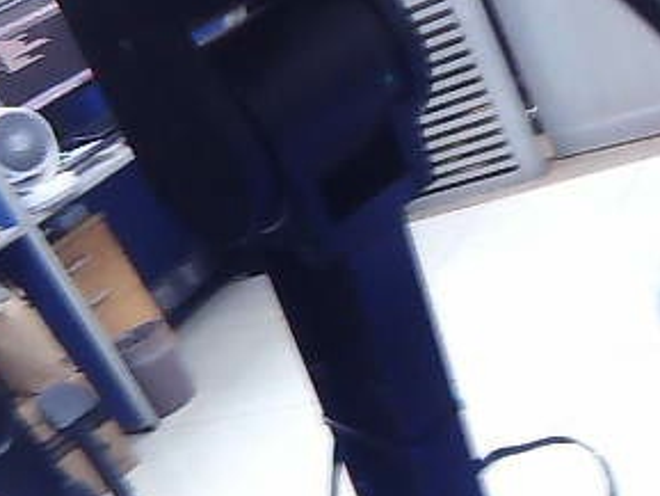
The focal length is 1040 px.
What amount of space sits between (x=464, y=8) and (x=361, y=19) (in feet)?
10.899

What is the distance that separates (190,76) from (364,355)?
10.3cm

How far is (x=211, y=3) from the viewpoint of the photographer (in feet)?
0.921

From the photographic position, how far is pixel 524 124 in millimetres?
3607

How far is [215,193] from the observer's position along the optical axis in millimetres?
298

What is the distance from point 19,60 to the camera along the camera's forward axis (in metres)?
3.982

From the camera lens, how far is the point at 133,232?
3.813 m

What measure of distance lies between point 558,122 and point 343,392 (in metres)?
3.365

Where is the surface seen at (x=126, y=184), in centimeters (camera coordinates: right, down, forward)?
(-71.6, -22.3, 379.5)

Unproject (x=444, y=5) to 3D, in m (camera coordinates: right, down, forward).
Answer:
(0.389, -0.817, 3.562)

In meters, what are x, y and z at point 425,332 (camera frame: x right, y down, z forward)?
(0.032, 0.029, 0.349)

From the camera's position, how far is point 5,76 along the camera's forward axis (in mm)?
3959

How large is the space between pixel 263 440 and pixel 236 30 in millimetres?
2625

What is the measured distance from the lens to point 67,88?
13.239 feet

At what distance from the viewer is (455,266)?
126.35 inches

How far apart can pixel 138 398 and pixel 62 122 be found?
1181mm

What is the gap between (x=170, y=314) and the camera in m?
4.100

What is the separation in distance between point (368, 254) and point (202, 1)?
9.2 cm
